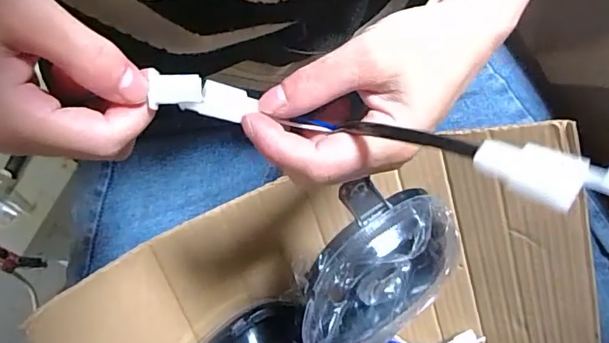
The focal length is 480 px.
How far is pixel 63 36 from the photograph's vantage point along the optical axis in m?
0.167

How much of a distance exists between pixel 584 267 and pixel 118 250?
1.148 ft

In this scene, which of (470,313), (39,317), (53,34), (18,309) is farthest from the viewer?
(18,309)

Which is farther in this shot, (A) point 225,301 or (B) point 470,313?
(B) point 470,313

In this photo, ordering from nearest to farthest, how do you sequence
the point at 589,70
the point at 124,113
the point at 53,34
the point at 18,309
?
1. the point at 53,34
2. the point at 124,113
3. the point at 589,70
4. the point at 18,309

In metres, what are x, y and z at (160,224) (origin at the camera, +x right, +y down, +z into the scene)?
(-0.112, 0.041, 0.374)

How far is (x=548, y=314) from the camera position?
388 mm

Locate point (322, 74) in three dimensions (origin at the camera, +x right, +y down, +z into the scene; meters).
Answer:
(0.007, -0.039, 0.194)

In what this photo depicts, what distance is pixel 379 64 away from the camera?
19.1 centimetres

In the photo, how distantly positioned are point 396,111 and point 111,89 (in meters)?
0.110

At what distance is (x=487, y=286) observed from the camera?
0.404m

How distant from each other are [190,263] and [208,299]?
0.035 m

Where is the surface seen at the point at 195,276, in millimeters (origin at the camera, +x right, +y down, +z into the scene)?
(-83, 80, 366)

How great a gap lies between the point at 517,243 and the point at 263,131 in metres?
0.267

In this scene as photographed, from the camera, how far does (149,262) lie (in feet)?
1.136

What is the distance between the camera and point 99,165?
0.379 meters

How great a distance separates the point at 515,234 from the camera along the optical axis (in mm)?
368

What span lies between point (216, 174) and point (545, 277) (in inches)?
10.81

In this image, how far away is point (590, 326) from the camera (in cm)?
37.3

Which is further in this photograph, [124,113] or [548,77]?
[548,77]

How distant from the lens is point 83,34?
17.0cm

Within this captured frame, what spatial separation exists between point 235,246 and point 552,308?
10.21 inches

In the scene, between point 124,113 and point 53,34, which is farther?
point 124,113
